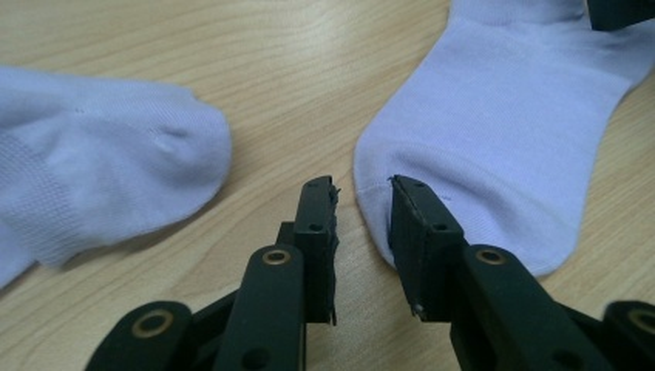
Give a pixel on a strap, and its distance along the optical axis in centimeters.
No strap in this image

